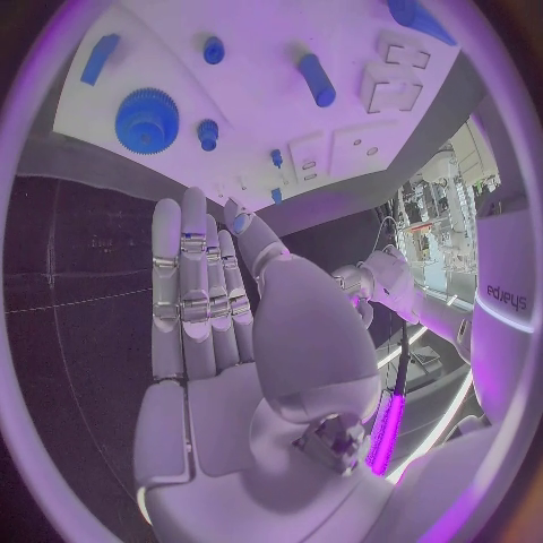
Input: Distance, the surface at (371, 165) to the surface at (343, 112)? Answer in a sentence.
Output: Measured point to point, the surface at (371, 165) and the surface at (343, 112) are 170 millimetres apart.
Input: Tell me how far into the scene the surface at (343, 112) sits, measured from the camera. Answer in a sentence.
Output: From the viewpoint of this photo, the surface at (343, 112) is 137 millimetres away.
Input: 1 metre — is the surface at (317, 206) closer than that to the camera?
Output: yes
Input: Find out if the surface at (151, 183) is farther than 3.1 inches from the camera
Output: yes
